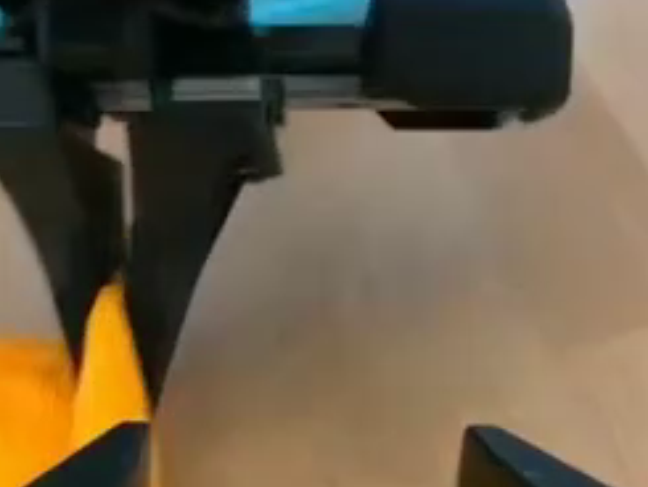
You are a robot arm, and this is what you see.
quick check: pixel 458,168 or pixel 620,445 closer to cam?
pixel 620,445
What's the spatial distance between pixel 458,168 and pixel 72,168? (Unit: centimetres)
11.9
Which is at less depth: pixel 136,3 or pixel 25,385?
pixel 136,3
What is the distance between pixel 620,445 and pixel 601,59, measured point to point? (Unit: centimetres)
13.6
Tell me if pixel 601,59 is farther away than pixel 11,472.
Yep
Please report the distance between the lens and pixel 72,168. (Unit: centimetres)
18.0
